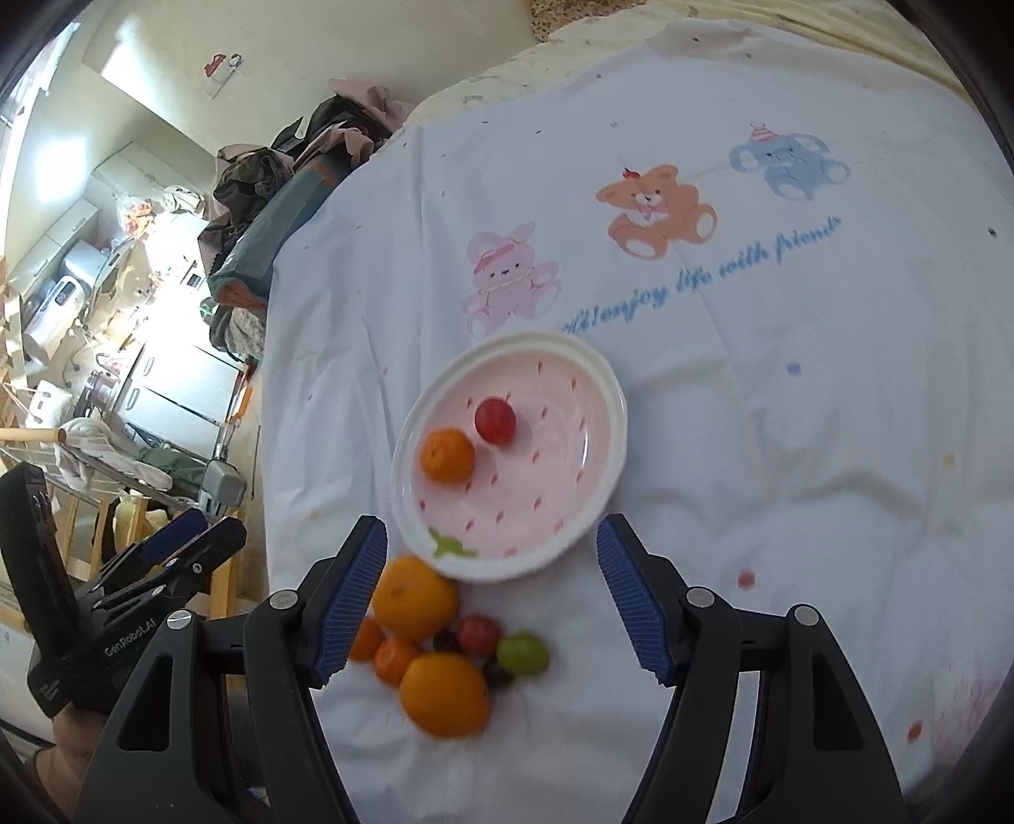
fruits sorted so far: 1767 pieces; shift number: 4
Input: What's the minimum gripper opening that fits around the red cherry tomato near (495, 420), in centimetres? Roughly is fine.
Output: 3
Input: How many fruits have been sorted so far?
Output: 1767 pieces
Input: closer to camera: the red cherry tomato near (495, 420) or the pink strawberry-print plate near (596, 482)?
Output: pink strawberry-print plate
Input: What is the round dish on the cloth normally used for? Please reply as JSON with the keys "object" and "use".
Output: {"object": "plate", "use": "holding or serving food"}
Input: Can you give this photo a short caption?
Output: Gripper reaching over small fruits
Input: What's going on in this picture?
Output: A black gripper with blue pads is held over a white cloth printed with cartoon animals, where a pink plate holds an orange fruit and a red one, with more small fruits lying beside it.
